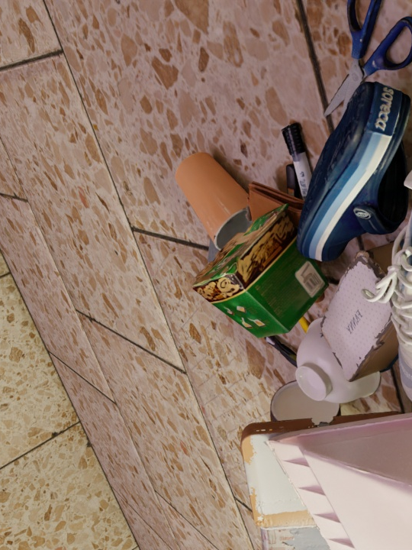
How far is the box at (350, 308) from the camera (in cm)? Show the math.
Edges: (360, 251), (366, 376)
Actual span across the line of sight: about 13.5 cm
Span in pixels = sqrt((366 - 360)^2 + (376 - 251)^2) = 125 px
Focal length: about 700 px
Distance = focal length * actual span / span in pixels = 700 * 13.5 / 125 = 75.6 cm
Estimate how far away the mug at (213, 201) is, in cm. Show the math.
Edges: (193, 154), (237, 233)
Actual span across the line of sight: about 11.9 cm
Span in pixels = sqrt((237 - 193)^2 + (233 - 154)^2) = 90 px
Distance = focal length * actual span / span in pixels = 700 * 11.9 / 90 = 92.6 cm
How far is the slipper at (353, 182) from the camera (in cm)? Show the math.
Edges: (383, 84), (327, 262)
Actual span across the line of sight: about 17.2 cm
Span in pixels = sqrt((383 - 327)^2 + (262 - 84)^2) = 187 px
Distance = focal length * actual span / span in pixels = 700 * 17.2 / 187 = 64.4 cm
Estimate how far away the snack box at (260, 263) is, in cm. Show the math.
Edges: (286, 205), (203, 297)
Actual span across the line of sight: about 13.8 cm
Span in pixels = sqrt((286 - 203)^2 + (297 - 205)^2) = 124 px
Distance = focal length * actual span / span in pixels = 700 * 13.8 / 124 = 77.9 cm
